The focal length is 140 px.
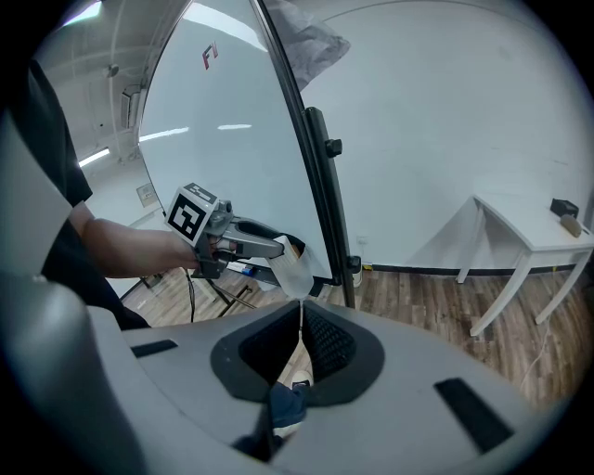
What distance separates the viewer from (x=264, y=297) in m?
1.41

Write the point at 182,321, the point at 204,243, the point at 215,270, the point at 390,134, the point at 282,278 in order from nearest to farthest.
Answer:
1. the point at 204,243
2. the point at 215,270
3. the point at 282,278
4. the point at 390,134
5. the point at 182,321

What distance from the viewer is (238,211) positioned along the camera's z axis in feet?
1.12

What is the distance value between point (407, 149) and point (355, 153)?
1.166 ft

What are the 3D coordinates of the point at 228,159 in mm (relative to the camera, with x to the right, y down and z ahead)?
(-157, -164, 264)

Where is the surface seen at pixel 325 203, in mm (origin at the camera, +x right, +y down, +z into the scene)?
(38, -47, 212)

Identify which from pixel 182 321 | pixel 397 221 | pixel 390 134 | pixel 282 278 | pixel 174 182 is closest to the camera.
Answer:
pixel 282 278

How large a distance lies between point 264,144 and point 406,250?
1.35 m

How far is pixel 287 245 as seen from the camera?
0.25 metres

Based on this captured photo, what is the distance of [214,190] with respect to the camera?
34.7 cm

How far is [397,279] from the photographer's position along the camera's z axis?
115.2cm

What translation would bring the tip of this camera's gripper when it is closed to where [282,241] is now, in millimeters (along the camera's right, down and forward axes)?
(-25, -40, 139)

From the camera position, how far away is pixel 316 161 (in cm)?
18.0

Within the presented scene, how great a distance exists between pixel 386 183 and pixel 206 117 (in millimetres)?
1066

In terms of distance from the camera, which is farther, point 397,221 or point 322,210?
point 397,221

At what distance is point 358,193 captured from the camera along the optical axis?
1028mm

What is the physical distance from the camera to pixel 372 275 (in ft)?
4.25

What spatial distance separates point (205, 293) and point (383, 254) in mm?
2066

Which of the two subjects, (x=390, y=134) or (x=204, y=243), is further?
(x=390, y=134)

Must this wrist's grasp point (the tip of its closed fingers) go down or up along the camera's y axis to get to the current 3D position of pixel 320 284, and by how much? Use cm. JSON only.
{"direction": "down", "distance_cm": 6.7}

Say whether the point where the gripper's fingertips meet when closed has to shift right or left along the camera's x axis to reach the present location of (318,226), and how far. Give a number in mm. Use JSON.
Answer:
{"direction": "right", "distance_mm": 40}

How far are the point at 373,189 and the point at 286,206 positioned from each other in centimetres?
94.3

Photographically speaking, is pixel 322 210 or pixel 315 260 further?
pixel 315 260

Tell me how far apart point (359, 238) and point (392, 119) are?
0.98 metres

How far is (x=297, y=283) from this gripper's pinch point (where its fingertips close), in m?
0.19

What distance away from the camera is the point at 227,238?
0.20m

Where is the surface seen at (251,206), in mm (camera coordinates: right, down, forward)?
(-115, -64, 310)
